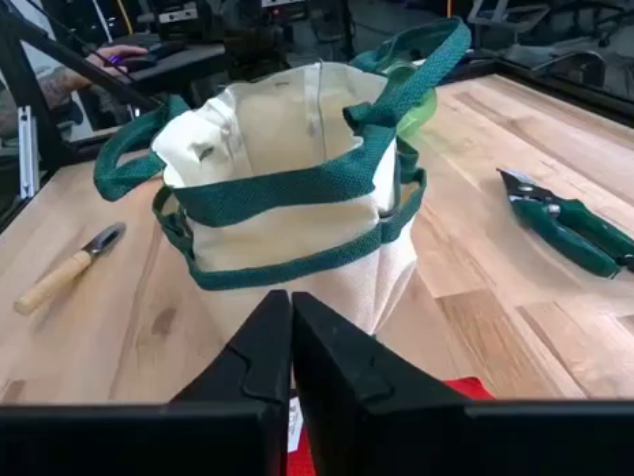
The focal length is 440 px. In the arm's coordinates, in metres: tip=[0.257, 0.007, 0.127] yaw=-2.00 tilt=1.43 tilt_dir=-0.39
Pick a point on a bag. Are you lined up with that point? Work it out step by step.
Bag: pixel (282, 209)
Going straight down, the gripper lands: below the picture
Error right in the picture ≈ -0.003 m
Error up in the picture ≈ 0.090 m
Picture right, in the arm's axes = (cos(yaw), sin(yaw)) = (cos(-2.00), sin(-2.00)) = (-0.416, -0.909)
Picture up, in the arm's axes = (-sin(yaw), cos(yaw)) = (0.909, -0.416)
Move = error right × picture right + error up × picture up = -0.003 × (-0.416, -0.909) + 0.090 × (0.909, -0.416) = (0.083, -0.035) m
New position = tip + move = (0.257, 0.007) + (0.083, -0.035) = (0.340, -0.028) m
Distance to move = √(0.083² + (-0.035)²) = 0.090 m
Lined up (within 0.02 m)? 0.090 ≥ 0.02, so no
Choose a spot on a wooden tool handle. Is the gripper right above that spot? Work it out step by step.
Wooden tool handle: pixel (77, 263)
Going straight down, the gripper lands: below the picture
Error right in the picture ≈ -0.217 m
Error up in the picture ≈ 0.271 m
Picture right, in the arm's axes = (cos(yaw), sin(yaw)) = (cos(-2.00), sin(-2.00)) = (-0.416, -0.909)
Picture up, in the arm's axes = (-sin(yaw), cos(yaw)) = (0.909, -0.416)
Move = error right × picture right + error up × picture up = -0.217 × (-0.416, -0.909) + 0.271 × (0.909, -0.416) = (0.337, 0.085) m
New position = tip + move = (0.257, 0.007) + (0.337, 0.085) = (0.594, 0.092) m
Distance to move = √(0.337² + 0.085²) = 0.348 m
Lined up (within 0.02 m)? 0.348 ≥ 0.02, so no
